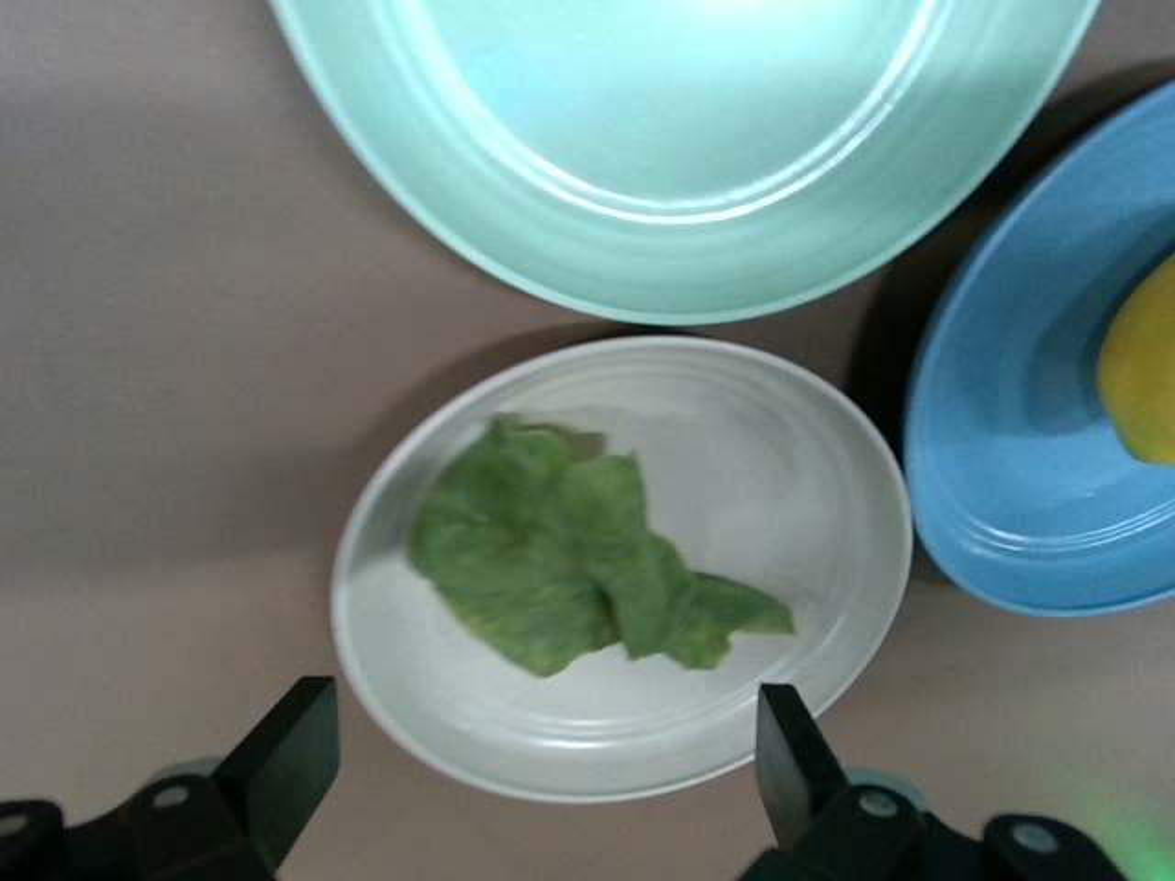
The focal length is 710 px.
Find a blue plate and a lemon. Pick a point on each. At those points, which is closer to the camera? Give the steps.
Blue plate: pixel (1038, 514), depth ≈ 27.5 cm
Lemon: pixel (1135, 358), depth ≈ 22.5 cm
Comparison: 22.5 < 27.5
Answer: lemon
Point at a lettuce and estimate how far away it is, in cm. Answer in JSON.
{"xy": [533, 536], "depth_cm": 22.9}
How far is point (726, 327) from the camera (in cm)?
22.8
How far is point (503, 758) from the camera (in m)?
0.277
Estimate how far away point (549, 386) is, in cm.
21.6
